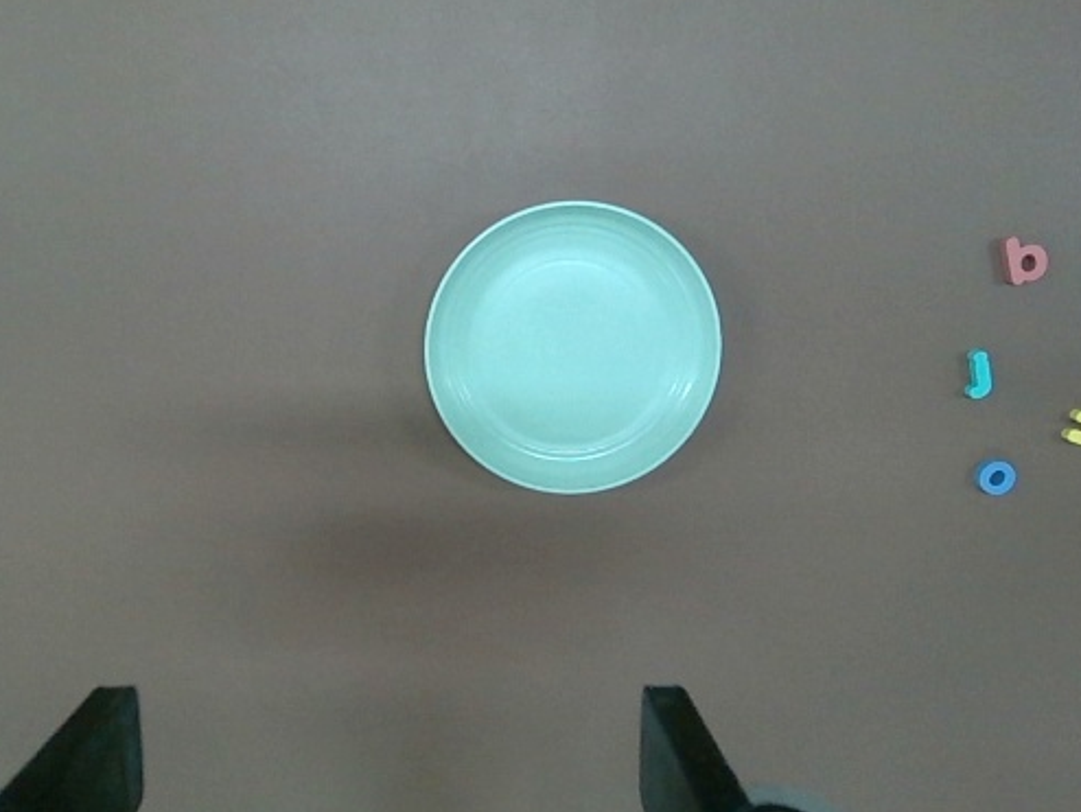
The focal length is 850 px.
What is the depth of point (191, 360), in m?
0.60
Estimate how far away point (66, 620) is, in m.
0.64
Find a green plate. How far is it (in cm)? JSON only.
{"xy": [574, 331], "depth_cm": 58.4}
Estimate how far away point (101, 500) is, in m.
0.62
